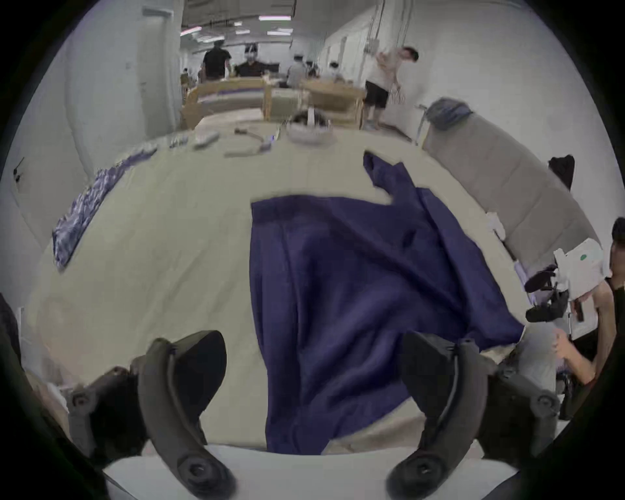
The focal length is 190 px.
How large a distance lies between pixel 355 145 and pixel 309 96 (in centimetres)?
97.0

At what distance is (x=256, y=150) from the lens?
22.07 inches

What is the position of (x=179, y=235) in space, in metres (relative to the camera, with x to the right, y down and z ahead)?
(-0.269, -0.031, 0.311)

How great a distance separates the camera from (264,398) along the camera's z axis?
0.598 ft

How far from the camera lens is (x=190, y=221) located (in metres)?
0.336

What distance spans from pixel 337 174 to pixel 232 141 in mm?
455

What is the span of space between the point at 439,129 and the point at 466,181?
0.340 meters

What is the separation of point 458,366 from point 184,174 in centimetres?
65.1

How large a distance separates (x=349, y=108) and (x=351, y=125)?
0.654 ft

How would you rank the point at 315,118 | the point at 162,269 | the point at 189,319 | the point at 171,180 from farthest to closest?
the point at 315,118, the point at 171,180, the point at 162,269, the point at 189,319

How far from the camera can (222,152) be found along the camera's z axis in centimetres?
54.1

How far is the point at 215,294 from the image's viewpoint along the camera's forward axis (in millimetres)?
257

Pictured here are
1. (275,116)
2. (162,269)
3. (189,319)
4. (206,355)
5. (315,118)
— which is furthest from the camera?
(275,116)

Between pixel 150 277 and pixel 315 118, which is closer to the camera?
pixel 150 277

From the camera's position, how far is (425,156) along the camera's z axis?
2.824 feet

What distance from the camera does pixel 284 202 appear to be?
1.174 ft

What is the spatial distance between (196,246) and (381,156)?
0.741m

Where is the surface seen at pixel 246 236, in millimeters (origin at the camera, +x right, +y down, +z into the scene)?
(-123, -27, 331)

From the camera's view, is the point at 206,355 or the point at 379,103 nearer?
the point at 206,355

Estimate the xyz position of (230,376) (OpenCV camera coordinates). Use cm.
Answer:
(-10.8, 16.6, 19.2)

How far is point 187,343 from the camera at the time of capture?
6.4 cm

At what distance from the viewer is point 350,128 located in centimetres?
135.4
